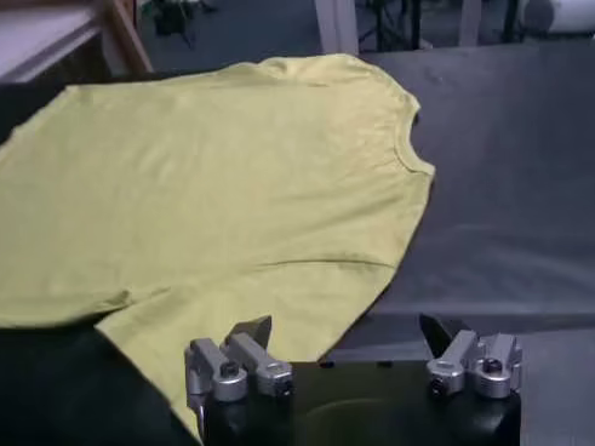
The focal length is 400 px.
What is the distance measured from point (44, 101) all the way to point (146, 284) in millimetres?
475

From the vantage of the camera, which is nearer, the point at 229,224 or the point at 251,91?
the point at 229,224

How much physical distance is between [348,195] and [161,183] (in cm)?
20.2

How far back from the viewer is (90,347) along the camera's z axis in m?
0.303

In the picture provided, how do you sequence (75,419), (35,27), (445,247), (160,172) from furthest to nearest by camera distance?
(35,27) > (160,172) > (445,247) > (75,419)

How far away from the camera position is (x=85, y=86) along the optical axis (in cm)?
67.0

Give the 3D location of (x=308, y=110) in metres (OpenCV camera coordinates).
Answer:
(0.015, -0.148, 0.531)

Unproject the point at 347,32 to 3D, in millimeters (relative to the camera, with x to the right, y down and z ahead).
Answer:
(152, -576, 1203)

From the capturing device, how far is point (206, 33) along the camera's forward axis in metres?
3.536

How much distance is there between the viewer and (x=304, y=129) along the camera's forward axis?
1.630ft

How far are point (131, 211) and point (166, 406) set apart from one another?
213 mm

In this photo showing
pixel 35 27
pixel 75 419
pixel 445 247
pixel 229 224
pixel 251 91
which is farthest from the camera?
pixel 35 27

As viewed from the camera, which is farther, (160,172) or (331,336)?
(160,172)

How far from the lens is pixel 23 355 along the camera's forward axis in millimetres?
305

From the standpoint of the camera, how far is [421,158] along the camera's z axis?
0.428m

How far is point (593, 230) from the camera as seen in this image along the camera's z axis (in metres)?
0.324

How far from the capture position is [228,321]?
29.8 centimetres

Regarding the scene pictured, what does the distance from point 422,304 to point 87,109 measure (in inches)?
21.71

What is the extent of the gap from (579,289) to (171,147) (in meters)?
0.446

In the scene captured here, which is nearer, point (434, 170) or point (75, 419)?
point (75, 419)

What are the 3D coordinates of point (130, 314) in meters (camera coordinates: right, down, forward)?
(-0.127, 0.070, 0.313)

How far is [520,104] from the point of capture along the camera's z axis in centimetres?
49.1

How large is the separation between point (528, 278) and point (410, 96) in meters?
0.319
